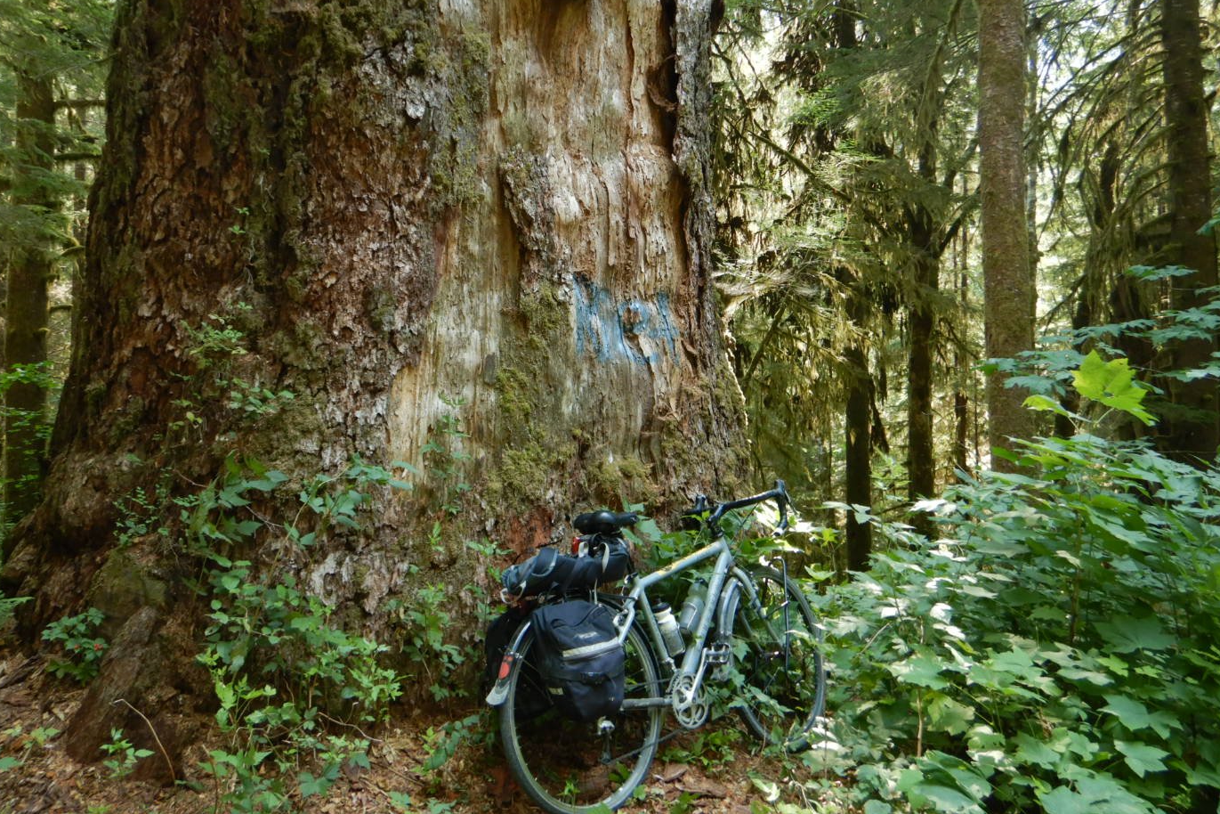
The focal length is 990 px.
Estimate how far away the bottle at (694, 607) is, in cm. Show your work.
Endpoints: (701, 580), (683, 633)
Real span ≈ 20.4 cm
Span in pixels = sqrt((701 - 683)^2 + (633 - 580)^2) = 56 px
Depth = focal length * real span / span in pixels = 990 * 20.4 / 56 = 360.6 cm
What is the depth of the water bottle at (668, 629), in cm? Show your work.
Endpoints: (659, 603), (680, 654)
Real span ≈ 19.5 cm
Span in pixels = sqrt((680 - 659)^2 + (654 - 603)^2) = 55 px
Depth = focal length * real span / span in pixels = 990 * 19.5 / 55 = 351.0 cm
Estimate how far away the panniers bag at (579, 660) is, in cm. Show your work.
Endpoints: (580, 599), (580, 720)
Real span ≈ 37.3 cm
Span in pixels = 720 - 599 = 121 px
Depth = focal length * real span / span in pixels = 990 * 37.3 / 121 = 305.2 cm
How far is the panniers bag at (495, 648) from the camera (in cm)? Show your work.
Endpoints: (499, 616), (528, 720)
Real span ≈ 35.3 cm
Span in pixels = sqrt((528 - 499)^2 + (720 - 616)^2) = 108 px
Depth = focal length * real span / span in pixels = 990 * 35.3 / 108 = 323.6 cm
